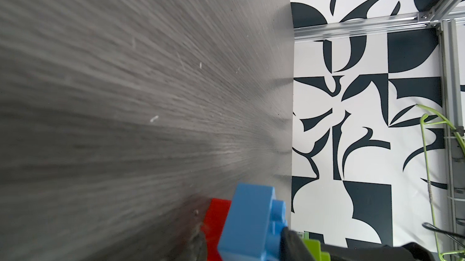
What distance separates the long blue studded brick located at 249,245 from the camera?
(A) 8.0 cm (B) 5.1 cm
A
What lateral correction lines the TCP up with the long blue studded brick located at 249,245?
0.3 cm right
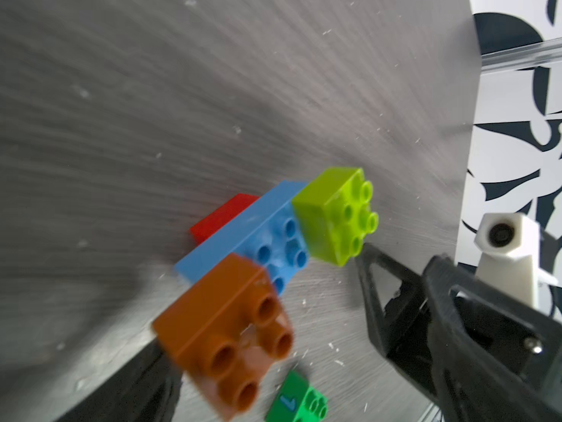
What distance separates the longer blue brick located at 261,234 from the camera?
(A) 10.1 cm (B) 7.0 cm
A
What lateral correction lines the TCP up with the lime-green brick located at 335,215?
1.2 cm right
